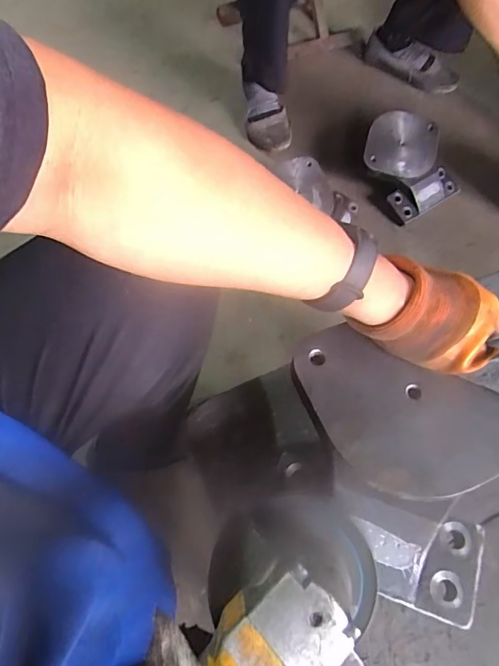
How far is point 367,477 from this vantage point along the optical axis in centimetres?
29.6

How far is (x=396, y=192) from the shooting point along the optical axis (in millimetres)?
843

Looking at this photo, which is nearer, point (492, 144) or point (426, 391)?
point (426, 391)

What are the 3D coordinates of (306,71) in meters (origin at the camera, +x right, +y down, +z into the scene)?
(0.137, -0.632, 1.099)

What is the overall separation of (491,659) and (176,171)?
14.97 inches

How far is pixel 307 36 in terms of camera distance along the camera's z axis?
1.04 m

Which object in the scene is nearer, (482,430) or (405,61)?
(482,430)

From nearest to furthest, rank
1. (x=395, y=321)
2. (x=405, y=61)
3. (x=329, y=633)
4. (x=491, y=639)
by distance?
(x=329, y=633), (x=395, y=321), (x=491, y=639), (x=405, y=61)

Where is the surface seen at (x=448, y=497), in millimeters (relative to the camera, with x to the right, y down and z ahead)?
(128, 106, 292)

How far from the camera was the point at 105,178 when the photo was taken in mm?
202

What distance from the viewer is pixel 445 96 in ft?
3.23

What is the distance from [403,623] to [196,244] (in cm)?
30.9

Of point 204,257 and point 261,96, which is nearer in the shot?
point 204,257

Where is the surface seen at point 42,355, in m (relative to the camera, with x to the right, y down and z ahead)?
(-0.128, 0.014, 0.280)

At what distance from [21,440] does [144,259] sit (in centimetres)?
17.0

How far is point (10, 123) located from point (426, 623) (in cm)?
39.3

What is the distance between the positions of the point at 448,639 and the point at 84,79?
0.41 metres

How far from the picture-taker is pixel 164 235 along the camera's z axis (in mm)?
228

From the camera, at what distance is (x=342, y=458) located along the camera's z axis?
0.985 feet

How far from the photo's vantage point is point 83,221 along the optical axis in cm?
21.7

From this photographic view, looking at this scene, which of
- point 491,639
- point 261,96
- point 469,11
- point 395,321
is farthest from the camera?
point 261,96

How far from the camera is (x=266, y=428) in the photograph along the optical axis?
384 mm

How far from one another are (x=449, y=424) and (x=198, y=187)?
0.23m
